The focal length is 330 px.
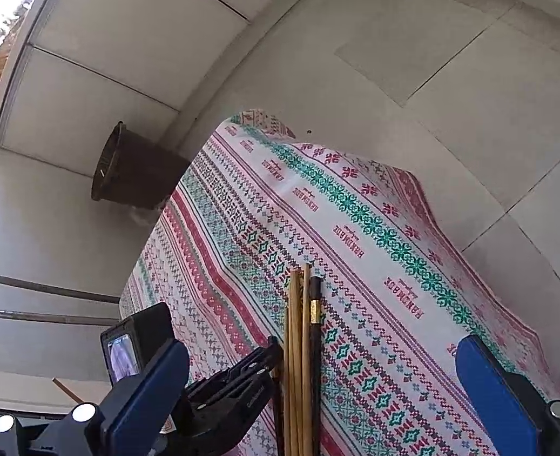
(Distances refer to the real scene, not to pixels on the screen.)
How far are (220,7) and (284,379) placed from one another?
41.89 inches

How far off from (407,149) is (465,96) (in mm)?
150

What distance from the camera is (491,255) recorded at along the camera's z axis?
406mm

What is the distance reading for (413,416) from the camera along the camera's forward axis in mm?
194

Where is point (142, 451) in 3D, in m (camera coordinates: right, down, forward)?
(-0.042, 0.062, 0.073)

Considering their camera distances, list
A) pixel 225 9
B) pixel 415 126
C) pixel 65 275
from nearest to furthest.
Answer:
pixel 415 126
pixel 65 275
pixel 225 9

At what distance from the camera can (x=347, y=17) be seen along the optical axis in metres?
0.77

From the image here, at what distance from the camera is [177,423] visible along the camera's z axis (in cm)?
17.1

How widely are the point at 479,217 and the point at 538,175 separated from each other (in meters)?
0.12

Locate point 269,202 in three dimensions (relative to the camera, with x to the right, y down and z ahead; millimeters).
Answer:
(-11, -27, 355)

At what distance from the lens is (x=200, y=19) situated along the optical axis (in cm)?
89.9

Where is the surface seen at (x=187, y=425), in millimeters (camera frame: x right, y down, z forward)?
(-61, 120, 175)

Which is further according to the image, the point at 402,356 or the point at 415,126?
the point at 415,126

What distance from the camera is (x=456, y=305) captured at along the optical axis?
0.670 feet

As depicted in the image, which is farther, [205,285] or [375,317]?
[205,285]

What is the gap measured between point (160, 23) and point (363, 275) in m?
1.01

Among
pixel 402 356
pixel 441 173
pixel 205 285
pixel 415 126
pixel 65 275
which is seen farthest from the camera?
pixel 65 275

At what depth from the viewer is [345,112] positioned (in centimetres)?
68.2

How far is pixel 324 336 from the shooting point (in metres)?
0.27

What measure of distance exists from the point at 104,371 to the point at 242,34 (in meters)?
1.09

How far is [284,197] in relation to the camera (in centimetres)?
34.4

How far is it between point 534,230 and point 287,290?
355 millimetres

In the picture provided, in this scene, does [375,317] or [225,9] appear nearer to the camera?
[375,317]
